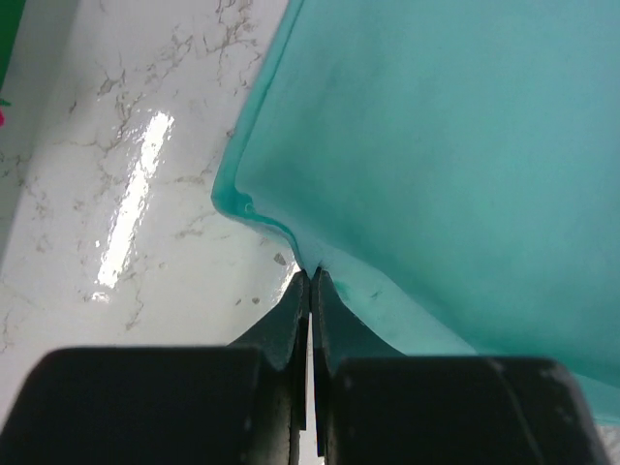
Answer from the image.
How far away does the point at (74, 72) sit from the point where this was shot? Answer: approximately 20.2 centimeters
The point at (170, 153) is how far from the camera? Answer: approximately 22.3 centimeters
Check whether the distance from the camera to the point at (247, 325) is below 40 centimeters. (yes/no) Answer: yes
Would you say the point at (471, 348) lies more than 70 centimeters from where the camera is? (yes/no) Answer: no
